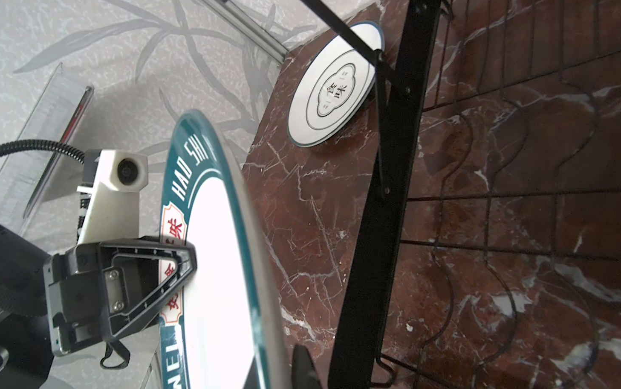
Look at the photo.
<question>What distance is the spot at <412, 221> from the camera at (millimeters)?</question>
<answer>Close to 297mm.</answer>
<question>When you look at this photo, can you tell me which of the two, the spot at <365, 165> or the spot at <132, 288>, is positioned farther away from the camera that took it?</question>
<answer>That's the spot at <365, 165>.</answer>
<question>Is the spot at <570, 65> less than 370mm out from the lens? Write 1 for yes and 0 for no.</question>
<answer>1</answer>
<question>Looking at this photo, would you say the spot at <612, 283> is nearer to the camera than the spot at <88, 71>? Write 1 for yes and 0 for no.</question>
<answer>1</answer>
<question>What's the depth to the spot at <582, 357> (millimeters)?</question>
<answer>Maybe 187mm.</answer>
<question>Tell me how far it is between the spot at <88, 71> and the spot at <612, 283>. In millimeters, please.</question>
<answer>Roughly 764mm in a straight line.</answer>
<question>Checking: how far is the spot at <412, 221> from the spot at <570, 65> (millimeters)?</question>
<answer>Approximately 163mm.</answer>
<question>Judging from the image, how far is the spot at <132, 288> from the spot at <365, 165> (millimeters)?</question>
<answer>It's about 280mm.</answer>
